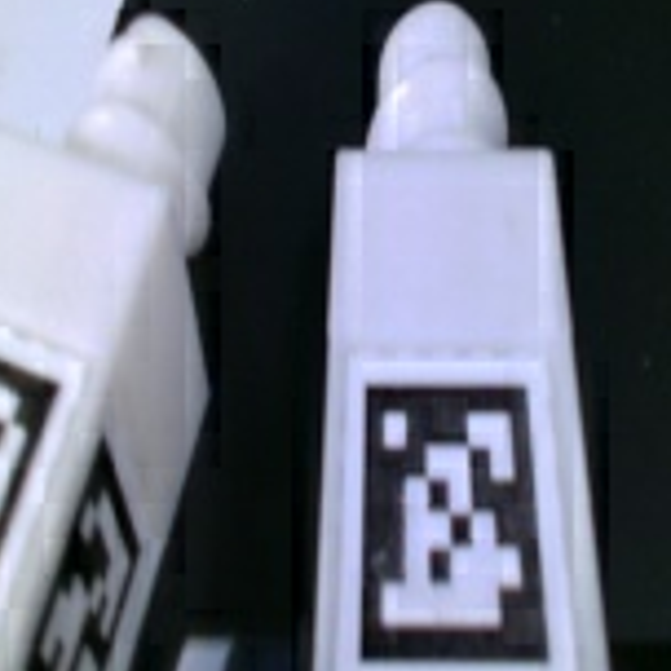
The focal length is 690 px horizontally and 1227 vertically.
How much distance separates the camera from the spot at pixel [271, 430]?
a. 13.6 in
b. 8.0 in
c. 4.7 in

c

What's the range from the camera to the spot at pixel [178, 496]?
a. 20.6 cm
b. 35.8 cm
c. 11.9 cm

c

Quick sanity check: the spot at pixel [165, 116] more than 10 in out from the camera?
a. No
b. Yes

a

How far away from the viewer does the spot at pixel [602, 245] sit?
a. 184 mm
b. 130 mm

b

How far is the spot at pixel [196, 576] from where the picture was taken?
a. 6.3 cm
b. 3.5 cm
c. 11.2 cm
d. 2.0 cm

c

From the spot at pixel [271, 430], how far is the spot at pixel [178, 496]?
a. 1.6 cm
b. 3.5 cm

a

